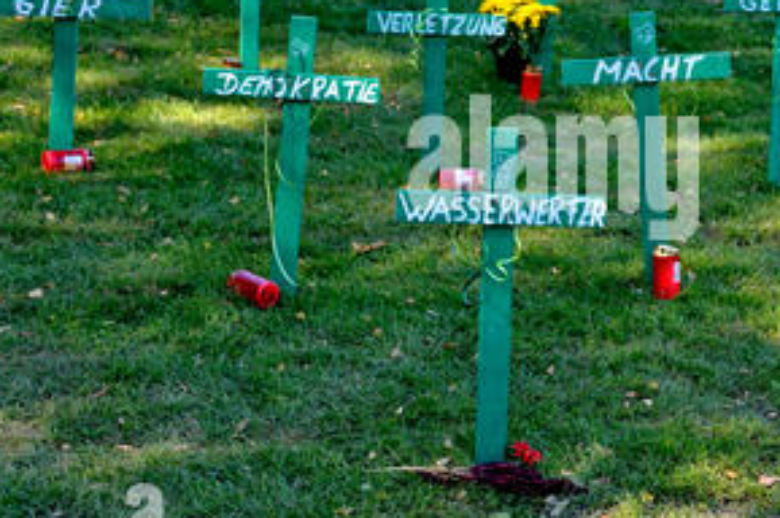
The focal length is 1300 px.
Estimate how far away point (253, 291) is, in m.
6.71
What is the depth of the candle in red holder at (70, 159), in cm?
826.6
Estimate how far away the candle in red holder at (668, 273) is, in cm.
712.5
